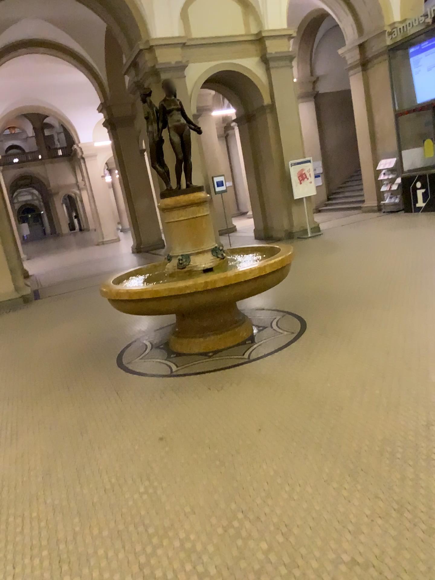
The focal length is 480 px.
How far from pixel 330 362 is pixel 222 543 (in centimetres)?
199

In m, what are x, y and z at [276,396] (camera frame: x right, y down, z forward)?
(0.42, 0.79, 3.37)

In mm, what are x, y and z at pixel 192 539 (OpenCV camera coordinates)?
(-105, 1127, 2121)

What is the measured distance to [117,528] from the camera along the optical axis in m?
2.28

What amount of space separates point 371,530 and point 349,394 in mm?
1271

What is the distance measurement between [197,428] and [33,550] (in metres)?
1.18

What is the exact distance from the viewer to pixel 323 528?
6.68 ft

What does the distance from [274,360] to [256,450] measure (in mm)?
1414

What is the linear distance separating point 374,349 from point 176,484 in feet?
6.80

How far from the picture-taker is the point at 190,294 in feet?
12.9

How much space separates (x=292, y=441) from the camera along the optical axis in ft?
9.00

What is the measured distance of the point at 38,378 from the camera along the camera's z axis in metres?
4.66

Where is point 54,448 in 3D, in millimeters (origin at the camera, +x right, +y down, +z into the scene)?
(-1075, 1094, 3191)

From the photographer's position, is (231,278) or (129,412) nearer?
(129,412)

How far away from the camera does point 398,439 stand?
2572 mm

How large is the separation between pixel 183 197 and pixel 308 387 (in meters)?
2.15

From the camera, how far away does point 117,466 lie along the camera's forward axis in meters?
2.81

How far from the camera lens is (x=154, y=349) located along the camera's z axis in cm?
480

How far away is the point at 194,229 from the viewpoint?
4.60 metres
